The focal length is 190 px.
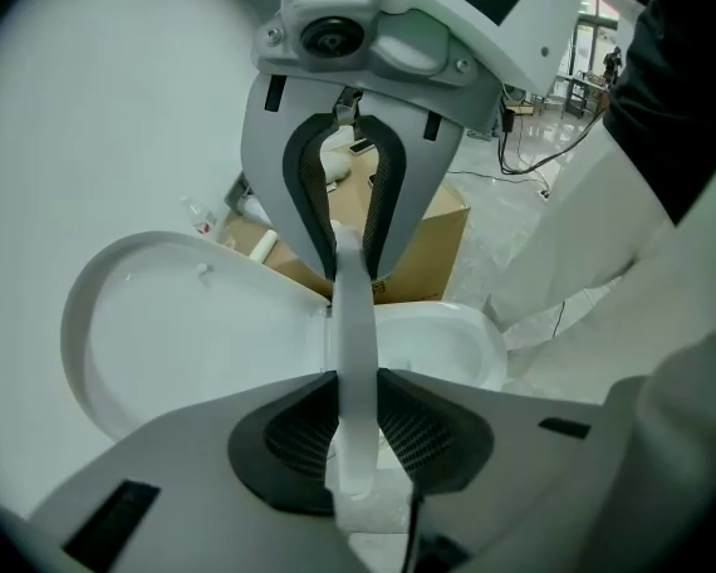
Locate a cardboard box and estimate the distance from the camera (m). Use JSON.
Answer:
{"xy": [432, 240], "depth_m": 0.452}

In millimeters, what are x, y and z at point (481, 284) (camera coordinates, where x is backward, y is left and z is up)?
(-892, -643, 6)

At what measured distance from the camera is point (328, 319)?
0.55 meters

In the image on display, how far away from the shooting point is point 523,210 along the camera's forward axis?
988 mm

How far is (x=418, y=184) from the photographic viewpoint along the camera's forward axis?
0.09 metres

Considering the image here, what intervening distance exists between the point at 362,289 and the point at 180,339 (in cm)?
29.7

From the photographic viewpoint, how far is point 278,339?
40.9cm

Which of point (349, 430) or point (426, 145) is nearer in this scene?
point (426, 145)

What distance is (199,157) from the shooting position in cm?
48.0

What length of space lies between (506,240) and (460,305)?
812mm

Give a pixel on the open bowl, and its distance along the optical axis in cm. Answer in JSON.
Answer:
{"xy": [446, 341], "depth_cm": 58.5}

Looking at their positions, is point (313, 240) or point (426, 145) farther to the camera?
point (313, 240)

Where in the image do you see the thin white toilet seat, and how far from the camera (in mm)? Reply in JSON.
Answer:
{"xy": [353, 323], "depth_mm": 124}

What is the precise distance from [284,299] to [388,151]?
42.0 centimetres

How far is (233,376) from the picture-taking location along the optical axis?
0.930ft

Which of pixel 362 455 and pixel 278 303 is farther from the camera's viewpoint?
pixel 278 303

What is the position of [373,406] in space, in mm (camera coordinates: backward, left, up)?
(-111, -10, -78)

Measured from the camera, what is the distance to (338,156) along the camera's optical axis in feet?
1.76

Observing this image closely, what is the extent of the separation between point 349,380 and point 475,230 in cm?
122.1

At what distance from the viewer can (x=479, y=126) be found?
63 millimetres
